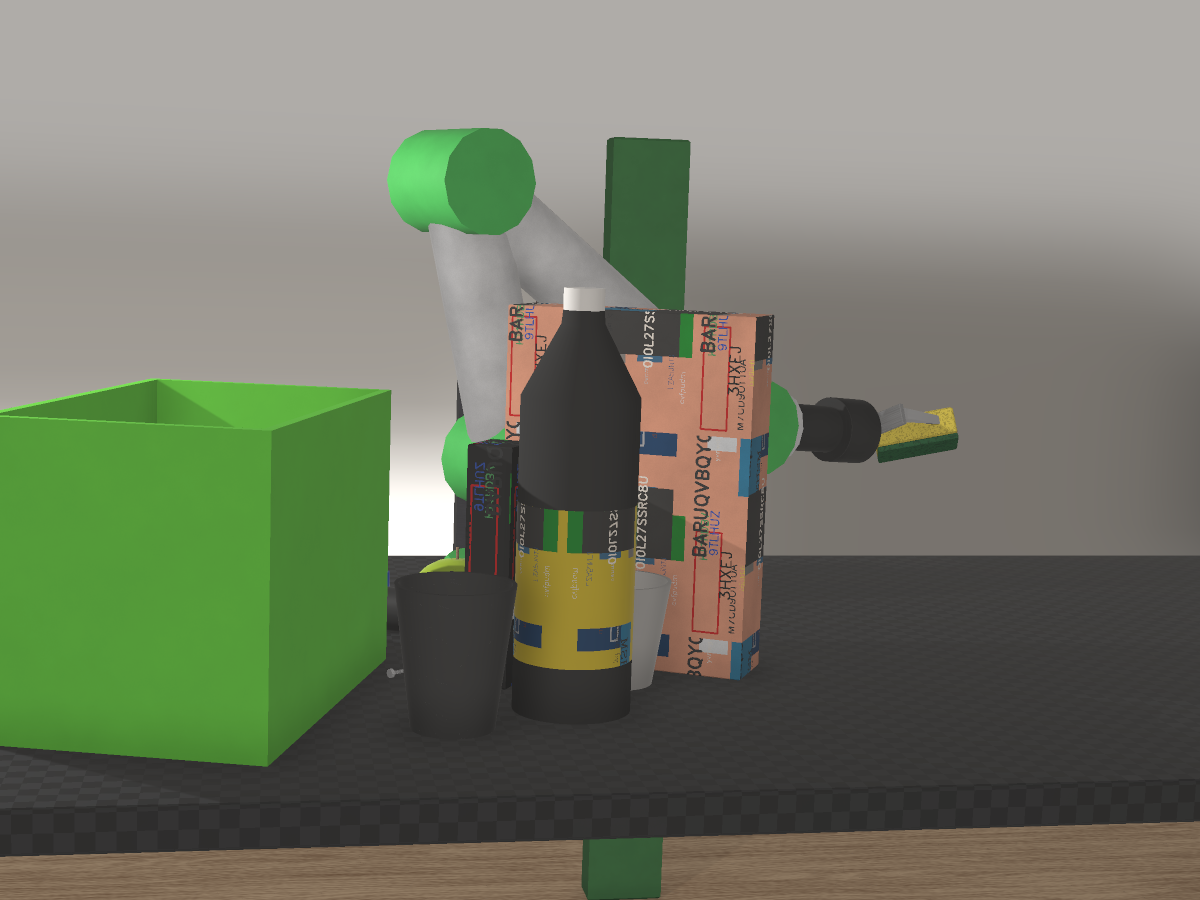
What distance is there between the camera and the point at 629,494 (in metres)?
1.294

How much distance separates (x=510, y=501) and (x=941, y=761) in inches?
14.65

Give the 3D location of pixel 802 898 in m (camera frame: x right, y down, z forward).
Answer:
(0.386, 0.855, 3.433)

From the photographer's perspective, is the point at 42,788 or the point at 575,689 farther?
the point at 575,689

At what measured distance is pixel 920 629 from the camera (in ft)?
5.393

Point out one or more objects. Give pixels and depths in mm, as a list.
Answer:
- sponge (919, 438): 2017 mm

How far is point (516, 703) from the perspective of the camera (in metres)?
1.318

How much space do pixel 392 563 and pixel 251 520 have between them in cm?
72.0

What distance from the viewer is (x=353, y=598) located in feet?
4.456

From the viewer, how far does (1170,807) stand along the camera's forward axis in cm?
121.2

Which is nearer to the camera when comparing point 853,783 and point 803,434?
point 853,783

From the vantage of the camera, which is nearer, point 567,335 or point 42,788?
point 42,788

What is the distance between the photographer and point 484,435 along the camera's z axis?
5.551 feet

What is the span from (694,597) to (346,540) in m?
0.289

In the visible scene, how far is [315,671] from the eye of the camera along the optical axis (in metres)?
1.269

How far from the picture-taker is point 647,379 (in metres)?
1.434

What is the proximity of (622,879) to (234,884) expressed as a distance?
733 millimetres

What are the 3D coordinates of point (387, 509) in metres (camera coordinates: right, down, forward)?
(-0.171, 0.048, 1.446)
